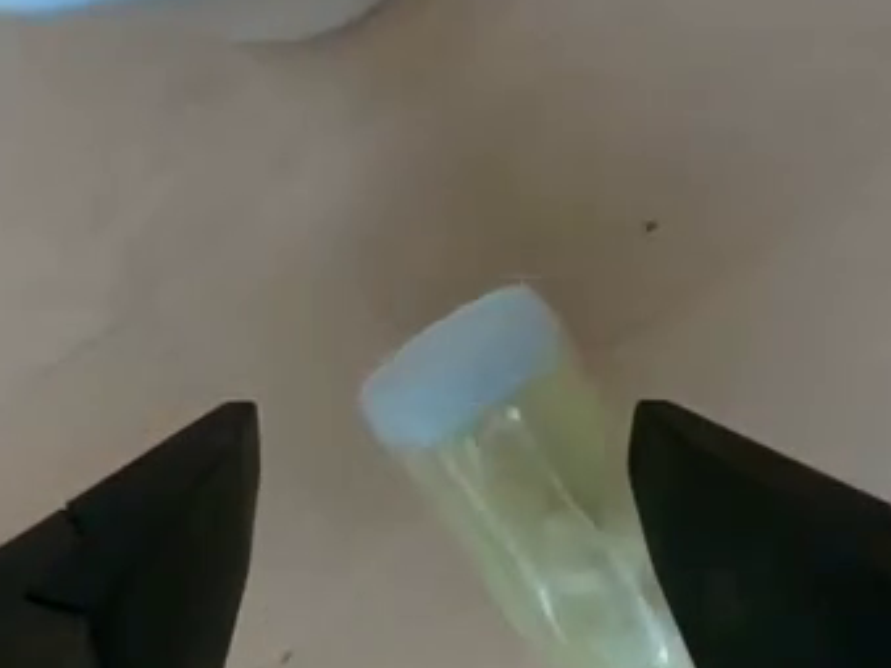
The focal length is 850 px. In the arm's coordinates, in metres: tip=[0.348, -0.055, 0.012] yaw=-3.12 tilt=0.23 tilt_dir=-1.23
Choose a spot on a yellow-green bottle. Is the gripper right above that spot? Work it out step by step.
Yellow-green bottle: at (484, 411)
Where the gripper would land: (437, 426)
Offset right in the image ≈ 0.006 m
Offset up in the image ≈ 0.003 m
Image right, in the arm's axes = (cos(yaw), sin(yaw)) = (cos(-3.12), sin(-3.12)) = (-1.000, -0.022)
Image up, in the arm's axes = (-sin(yaw), cos(yaw)) = (0.022, -1.000)
Move = offset right × image right + offset up × image up = 0.006 × (-1.000, -0.022) + 0.003 × (0.022, -1.000) = (-0.006, -0.003) m
New position = tip + move = (0.348, -0.055) + (-0.006, -0.003) = (0.342, -0.058) m
Distance to move = √((-0.006)² + (-0.003)²) = 0.007 m
Lined up (within 0.02 m)? 0.007 < 0.02, so yes
